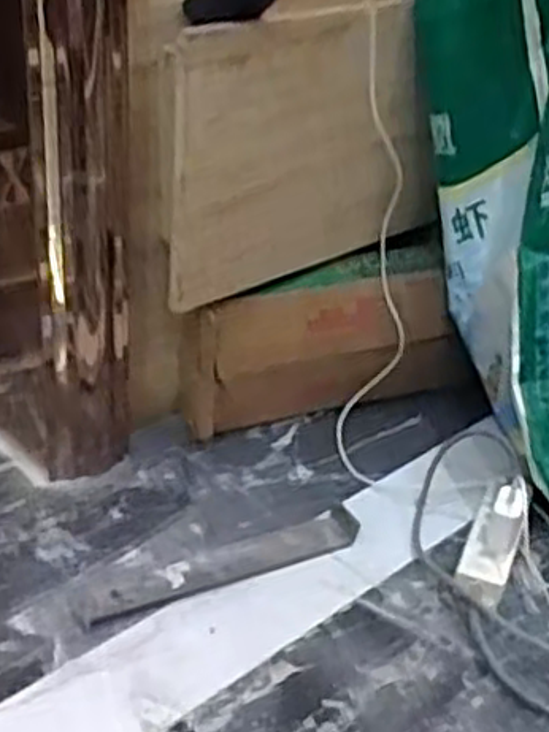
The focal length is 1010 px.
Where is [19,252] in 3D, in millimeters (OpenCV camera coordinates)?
(-376, -166, 1515)

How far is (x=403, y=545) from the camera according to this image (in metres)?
1.098

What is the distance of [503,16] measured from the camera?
108.7cm

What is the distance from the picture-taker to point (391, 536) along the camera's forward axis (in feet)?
3.644

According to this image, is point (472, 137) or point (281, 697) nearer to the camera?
point (281, 697)

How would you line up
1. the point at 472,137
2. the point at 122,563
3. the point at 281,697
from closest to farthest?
1. the point at 281,697
2. the point at 122,563
3. the point at 472,137

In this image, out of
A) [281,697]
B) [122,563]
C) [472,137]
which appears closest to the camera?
[281,697]

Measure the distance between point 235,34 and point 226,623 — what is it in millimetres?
564

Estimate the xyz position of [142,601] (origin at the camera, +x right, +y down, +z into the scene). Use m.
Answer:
(-0.132, 0.234, 0.988)

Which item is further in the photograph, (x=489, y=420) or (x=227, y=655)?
(x=489, y=420)

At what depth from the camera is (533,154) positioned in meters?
1.144

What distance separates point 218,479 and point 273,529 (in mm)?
102

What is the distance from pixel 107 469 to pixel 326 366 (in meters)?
0.294

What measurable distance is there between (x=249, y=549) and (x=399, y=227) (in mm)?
451

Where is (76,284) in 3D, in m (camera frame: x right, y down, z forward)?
(-0.253, -0.103, 1.313)

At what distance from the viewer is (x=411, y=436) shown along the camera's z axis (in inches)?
49.80

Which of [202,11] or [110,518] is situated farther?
[110,518]

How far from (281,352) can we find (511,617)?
1.355 ft

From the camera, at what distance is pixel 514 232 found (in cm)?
119.4

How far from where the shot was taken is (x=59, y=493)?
113.0cm

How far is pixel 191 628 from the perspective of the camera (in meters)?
0.975

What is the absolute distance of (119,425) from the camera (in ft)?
4.083

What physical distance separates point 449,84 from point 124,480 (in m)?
0.571
